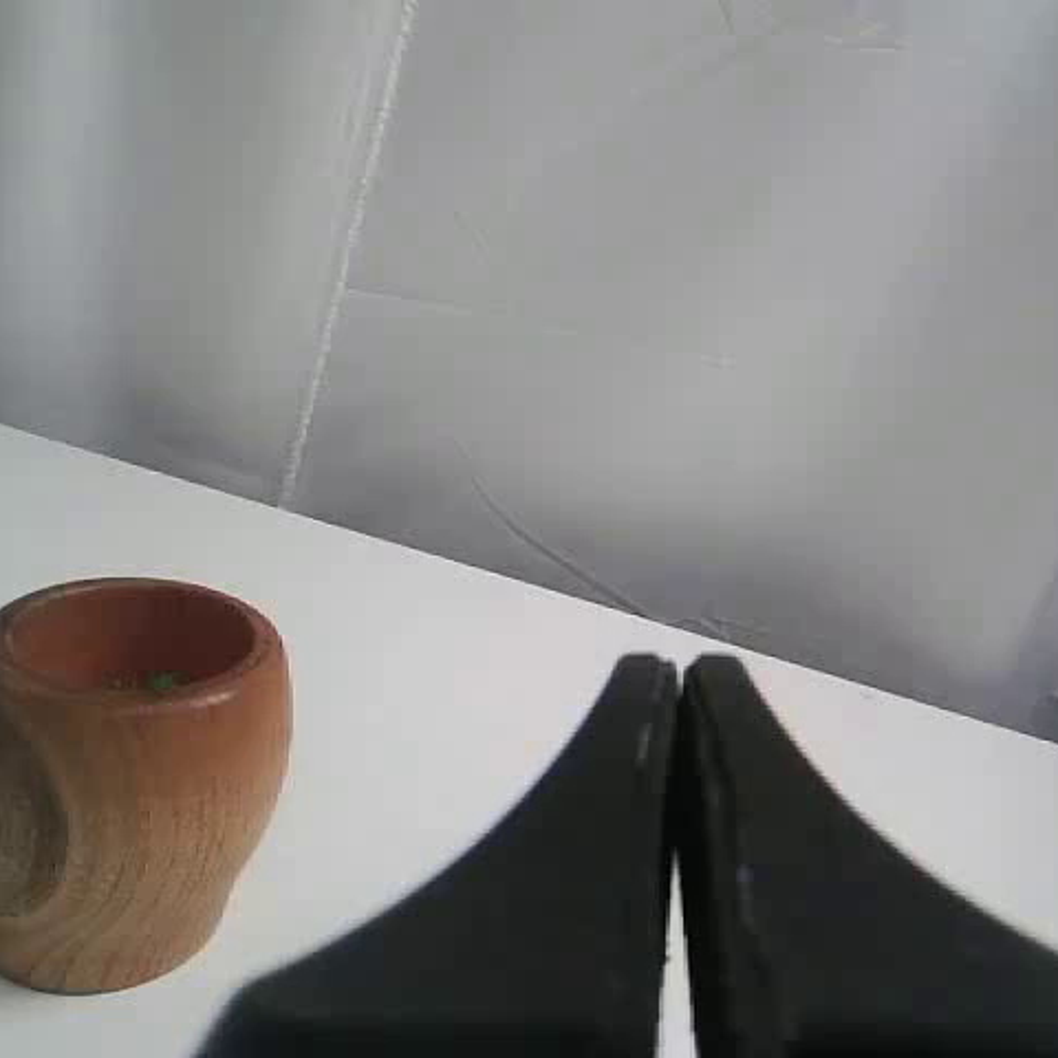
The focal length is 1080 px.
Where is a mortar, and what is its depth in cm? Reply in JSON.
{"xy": [122, 772], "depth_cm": 31.2}
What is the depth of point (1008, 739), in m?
0.705
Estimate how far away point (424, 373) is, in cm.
81.0
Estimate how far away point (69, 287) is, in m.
0.798
